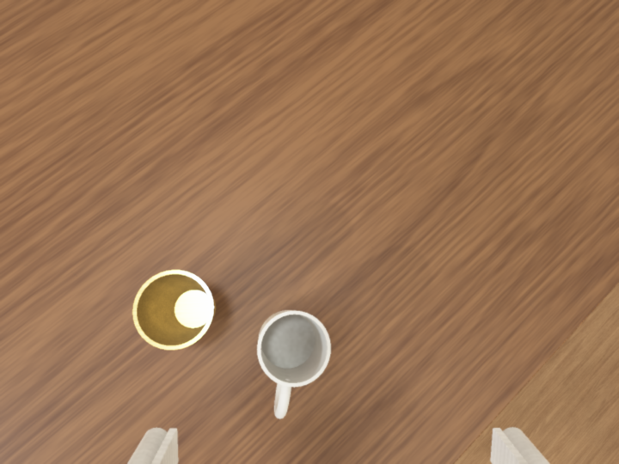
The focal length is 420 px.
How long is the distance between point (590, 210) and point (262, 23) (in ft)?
1.597

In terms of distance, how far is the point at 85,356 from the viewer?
0.446 m

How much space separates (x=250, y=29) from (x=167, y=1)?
4.31 inches

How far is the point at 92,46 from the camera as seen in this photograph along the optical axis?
0.507 metres

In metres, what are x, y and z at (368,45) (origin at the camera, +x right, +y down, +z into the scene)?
(0.077, -0.244, 0.549)

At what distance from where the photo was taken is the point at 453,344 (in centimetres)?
49.2

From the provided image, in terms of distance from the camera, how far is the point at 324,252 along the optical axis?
494 millimetres

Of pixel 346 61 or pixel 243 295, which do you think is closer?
pixel 243 295

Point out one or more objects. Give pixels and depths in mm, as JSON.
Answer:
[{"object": "mug", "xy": [292, 352], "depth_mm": 466}, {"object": "cup", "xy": [173, 309], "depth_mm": 454}]

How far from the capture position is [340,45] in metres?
0.545

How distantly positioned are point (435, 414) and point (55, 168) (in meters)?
0.514

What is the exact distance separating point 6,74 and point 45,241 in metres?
0.206

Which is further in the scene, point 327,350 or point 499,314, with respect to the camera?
point 499,314

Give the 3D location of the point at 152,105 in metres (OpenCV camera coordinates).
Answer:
(-0.188, -0.152, 0.502)

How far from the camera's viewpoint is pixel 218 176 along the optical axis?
49.6cm

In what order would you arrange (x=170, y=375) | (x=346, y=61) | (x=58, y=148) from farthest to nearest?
(x=346, y=61), (x=58, y=148), (x=170, y=375)

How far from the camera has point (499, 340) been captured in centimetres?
49.9

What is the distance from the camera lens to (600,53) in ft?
1.928
